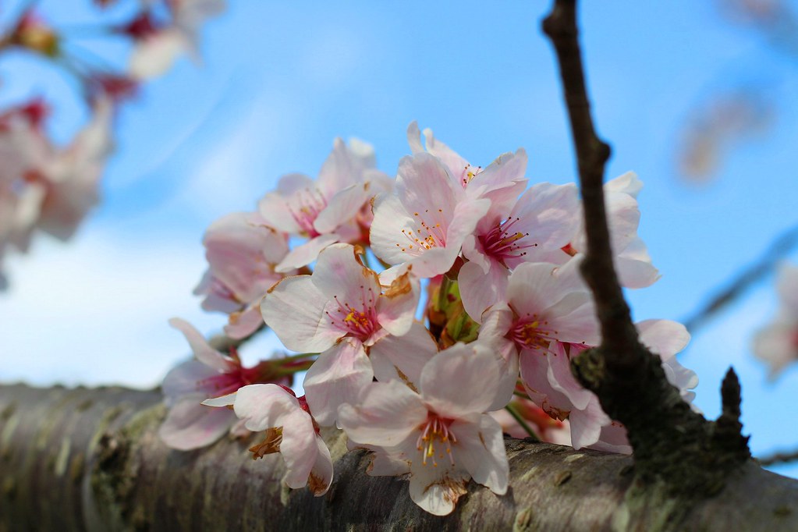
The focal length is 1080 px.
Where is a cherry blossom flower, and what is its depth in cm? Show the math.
Position in the image: (339, 322)
Edges: (315, 418), (356, 249)
Size in the image = sqrt((356 - 315)**2 + (418 - 249)**2) = 174 px
Physical size ~ 3.9 cm
Depth = focal length * physical size / size in the image = 1080 * 3.9 / 174 = 24.2 cm
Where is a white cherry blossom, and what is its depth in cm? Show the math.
Position in the image: (435, 427)
Edges: (355, 441), (492, 400)
Size in the image = sqrt((492 - 355)**2 + (441 - 400)**2) = 143 px
Physical size ~ 3.1 cm
Depth = focal length * physical size / size in the image = 1080 * 3.1 / 143 = 23.4 cm
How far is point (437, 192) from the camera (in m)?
0.248
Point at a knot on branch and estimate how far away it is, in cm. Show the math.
Position in the image: (730, 423)
Edges: (728, 368), (732, 464)
Size in the image = sqrt((732 - 728)**2 + (464 - 368)**2) = 96 px
Physical size ~ 1.9 cm
Depth = focal length * physical size / size in the image = 1080 * 1.9 / 96 = 21.4 cm
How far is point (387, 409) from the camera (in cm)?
22.9
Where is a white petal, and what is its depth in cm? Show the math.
Position in the image: (383, 415)
Edges: (341, 426), (423, 404)
Size in the image = sqrt((423 - 341)**2 + (426 - 404)**2) = 85 px
Physical size ~ 1.8 cm
Depth = focal length * physical size / size in the image = 1080 * 1.8 / 85 = 22.9 cm
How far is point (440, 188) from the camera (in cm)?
24.8
